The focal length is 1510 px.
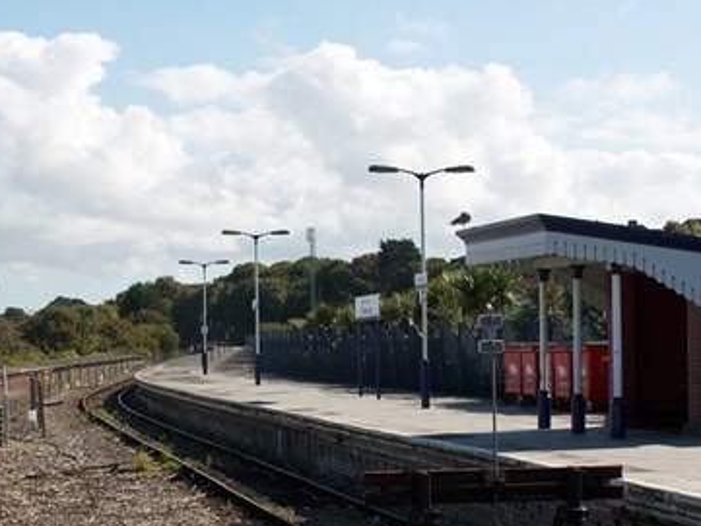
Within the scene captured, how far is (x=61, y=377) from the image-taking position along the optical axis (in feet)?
216

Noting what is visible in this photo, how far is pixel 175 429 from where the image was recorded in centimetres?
3922

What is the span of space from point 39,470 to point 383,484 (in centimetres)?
1479

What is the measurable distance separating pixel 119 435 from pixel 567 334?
1107cm

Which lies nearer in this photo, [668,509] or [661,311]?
[668,509]

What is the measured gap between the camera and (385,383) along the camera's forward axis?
46.0 m

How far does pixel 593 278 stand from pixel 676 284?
406 cm

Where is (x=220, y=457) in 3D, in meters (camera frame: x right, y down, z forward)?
(-2.60, 3.87, 30.07)

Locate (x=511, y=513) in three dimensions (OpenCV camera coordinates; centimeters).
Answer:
(180, 281, 1703)

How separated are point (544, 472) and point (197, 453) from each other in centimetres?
1880

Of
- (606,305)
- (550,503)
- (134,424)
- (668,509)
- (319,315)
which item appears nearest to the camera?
(668,509)

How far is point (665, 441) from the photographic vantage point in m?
20.5

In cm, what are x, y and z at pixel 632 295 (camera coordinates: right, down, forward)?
(451, 53, 2443)

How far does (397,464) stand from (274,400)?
16772 millimetres

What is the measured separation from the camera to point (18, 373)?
63.9 metres

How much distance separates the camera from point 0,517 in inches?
768

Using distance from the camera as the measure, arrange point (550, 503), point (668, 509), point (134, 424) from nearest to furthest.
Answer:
1. point (668, 509)
2. point (550, 503)
3. point (134, 424)

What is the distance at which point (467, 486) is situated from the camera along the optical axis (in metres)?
13.8

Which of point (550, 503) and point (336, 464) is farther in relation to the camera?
point (336, 464)

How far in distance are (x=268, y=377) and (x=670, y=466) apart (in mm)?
46145

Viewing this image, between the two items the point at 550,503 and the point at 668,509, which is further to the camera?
the point at 550,503

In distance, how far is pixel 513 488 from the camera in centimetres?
1382

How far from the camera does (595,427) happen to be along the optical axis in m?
24.0
